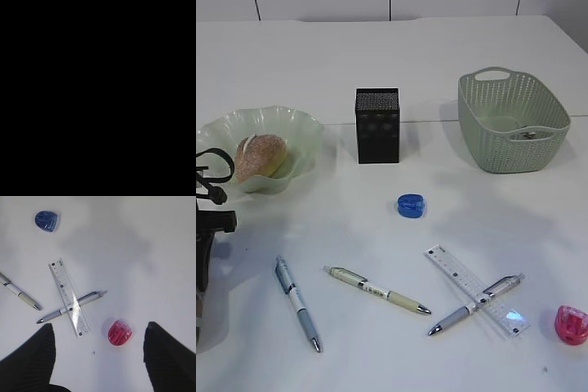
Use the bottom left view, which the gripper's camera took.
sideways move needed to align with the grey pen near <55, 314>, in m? That's 0.079 m left.
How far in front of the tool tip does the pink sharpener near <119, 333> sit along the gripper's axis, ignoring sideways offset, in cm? Around 19.5 cm forward.
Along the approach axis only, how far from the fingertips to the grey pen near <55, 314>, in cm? 23.6 cm more.
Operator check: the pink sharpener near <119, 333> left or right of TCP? It's right for the pink sharpener near <119, 333>.
